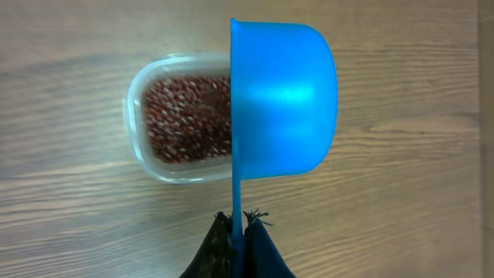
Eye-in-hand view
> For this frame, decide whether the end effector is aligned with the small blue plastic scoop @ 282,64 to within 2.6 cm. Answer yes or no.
No.
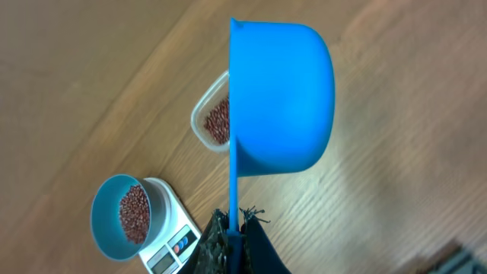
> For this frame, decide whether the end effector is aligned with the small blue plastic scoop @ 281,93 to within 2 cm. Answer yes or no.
No.
